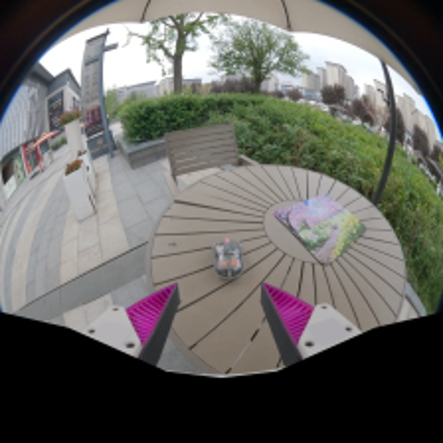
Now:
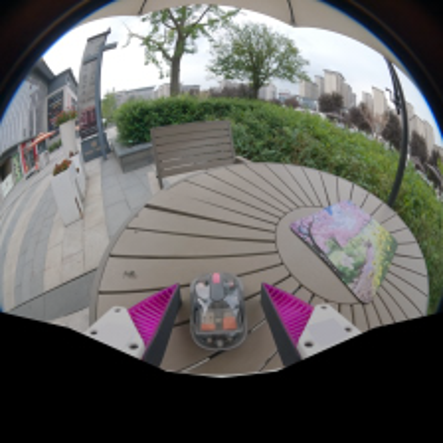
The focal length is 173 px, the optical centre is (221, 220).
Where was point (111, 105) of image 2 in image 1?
[113, 102]
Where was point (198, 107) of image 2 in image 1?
[202, 104]
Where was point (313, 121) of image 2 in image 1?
[313, 117]
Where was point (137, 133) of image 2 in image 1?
[143, 131]
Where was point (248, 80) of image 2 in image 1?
[249, 74]
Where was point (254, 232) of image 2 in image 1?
[249, 217]
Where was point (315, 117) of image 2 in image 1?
[315, 112]
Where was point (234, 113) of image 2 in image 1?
[237, 109]
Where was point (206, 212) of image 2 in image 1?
[218, 205]
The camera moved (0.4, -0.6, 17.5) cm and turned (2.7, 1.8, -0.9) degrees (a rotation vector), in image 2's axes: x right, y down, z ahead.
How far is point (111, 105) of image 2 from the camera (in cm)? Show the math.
Match in image 1: (113, 102)
Lens distortion: too large to triangulate
Depth ≈ 313.3 cm
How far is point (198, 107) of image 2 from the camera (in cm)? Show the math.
Match in image 1: (202, 104)
Lens distortion: too large to triangulate
Depth ≈ 300.7 cm
